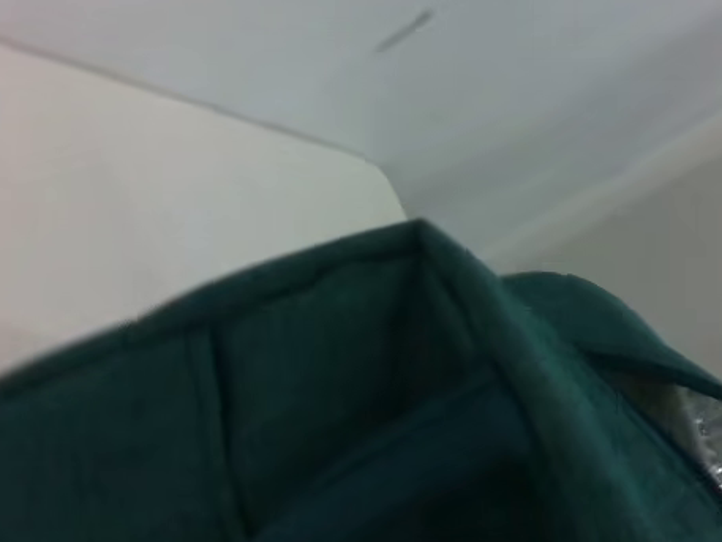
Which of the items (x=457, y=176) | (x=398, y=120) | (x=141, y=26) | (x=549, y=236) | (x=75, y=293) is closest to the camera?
(x=75, y=293)

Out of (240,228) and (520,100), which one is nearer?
(240,228)

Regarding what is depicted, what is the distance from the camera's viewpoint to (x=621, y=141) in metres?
1.113

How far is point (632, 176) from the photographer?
130.5 cm

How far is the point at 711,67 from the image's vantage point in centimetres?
99.0

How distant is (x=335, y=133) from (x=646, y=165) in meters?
0.658

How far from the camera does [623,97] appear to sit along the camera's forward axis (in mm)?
962

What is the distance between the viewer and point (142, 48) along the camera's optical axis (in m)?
0.536

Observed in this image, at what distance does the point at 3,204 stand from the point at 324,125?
1.121 ft

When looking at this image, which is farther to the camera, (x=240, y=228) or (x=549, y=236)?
(x=549, y=236)

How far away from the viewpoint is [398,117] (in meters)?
0.777

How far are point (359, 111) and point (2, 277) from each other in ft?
1.242

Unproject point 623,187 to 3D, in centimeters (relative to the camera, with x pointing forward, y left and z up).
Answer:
(133.9, -36.8, 11.8)

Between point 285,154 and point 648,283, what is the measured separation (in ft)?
2.960

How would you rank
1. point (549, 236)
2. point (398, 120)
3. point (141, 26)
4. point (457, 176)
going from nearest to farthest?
1. point (141, 26)
2. point (398, 120)
3. point (457, 176)
4. point (549, 236)

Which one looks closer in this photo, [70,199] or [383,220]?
[70,199]

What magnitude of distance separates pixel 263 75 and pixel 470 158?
373 millimetres

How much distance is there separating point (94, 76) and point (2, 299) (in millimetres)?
182

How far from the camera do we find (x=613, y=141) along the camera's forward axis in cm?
110.0

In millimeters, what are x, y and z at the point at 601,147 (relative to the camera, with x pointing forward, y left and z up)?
(1100, -276, 142)

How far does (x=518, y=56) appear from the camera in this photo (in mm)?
754

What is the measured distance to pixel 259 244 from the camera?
0.605 metres

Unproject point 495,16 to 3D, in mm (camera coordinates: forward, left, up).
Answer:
(668, -93, 176)
